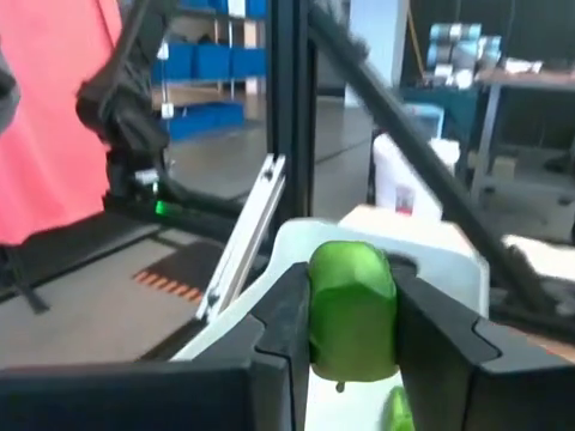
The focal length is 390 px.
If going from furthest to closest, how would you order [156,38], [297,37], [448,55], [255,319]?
[448,55] > [156,38] > [297,37] > [255,319]

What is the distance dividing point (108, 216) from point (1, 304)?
2.253ft

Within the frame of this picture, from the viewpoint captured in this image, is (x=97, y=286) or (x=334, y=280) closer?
(x=334, y=280)

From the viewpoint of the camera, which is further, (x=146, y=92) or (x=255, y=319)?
(x=146, y=92)

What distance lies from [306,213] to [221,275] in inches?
3.91

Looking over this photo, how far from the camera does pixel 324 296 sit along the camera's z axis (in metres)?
0.088

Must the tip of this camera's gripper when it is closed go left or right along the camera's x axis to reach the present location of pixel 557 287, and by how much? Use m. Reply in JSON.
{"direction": "right", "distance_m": 0.188}

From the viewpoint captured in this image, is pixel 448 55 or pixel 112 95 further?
pixel 448 55

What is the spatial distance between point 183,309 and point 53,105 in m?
1.114

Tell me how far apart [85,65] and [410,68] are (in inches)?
122.32

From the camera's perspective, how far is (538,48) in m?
3.003

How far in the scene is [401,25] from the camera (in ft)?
13.912

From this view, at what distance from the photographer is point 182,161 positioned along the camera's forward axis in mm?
3467

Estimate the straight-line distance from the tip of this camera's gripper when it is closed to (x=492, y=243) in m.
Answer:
0.216

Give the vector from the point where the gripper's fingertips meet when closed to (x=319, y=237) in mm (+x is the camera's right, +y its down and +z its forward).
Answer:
(4, -3, 173)

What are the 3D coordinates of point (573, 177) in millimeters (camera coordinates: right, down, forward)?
(1610, -213, 2044)

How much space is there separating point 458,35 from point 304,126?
211.5 centimetres

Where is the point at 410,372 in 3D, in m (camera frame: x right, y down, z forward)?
(0.027, 0.035, 0.084)

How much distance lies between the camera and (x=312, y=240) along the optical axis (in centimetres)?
28.1

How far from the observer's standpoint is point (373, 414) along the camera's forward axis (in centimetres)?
22.0

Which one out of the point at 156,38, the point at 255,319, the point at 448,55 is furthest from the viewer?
the point at 448,55

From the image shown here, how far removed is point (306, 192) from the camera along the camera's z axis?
35.7cm

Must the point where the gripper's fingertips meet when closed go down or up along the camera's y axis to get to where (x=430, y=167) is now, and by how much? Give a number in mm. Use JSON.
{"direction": "up", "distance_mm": 55}

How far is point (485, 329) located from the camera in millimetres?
67

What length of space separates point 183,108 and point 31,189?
226.3 cm

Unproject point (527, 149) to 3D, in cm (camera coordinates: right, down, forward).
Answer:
(163.3, -45.2, 249.6)

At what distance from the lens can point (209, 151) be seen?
378.9 centimetres
